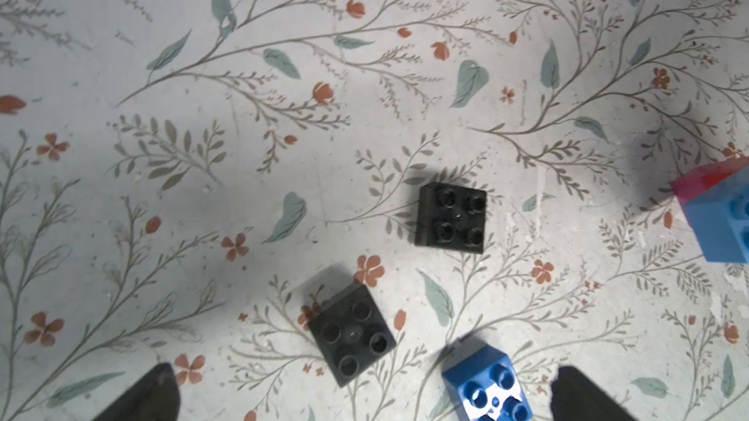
Query: Judging by the image, how wide do you think the black brick at (349, 342) is?
a) 4.8 centimetres
b) 3.1 centimetres
Result: b)
Query: Compute the norm of the vector from the black brick at (349, 342) to the blue brick at (487, 396).
a) 7.1 centimetres
b) 3.4 centimetres
c) 14.7 centimetres
Result: a)
Query: What's the distance from my viewpoint to the blue brick at (487, 396)?
a) 17.3 centimetres
b) 8.8 centimetres
Result: a)
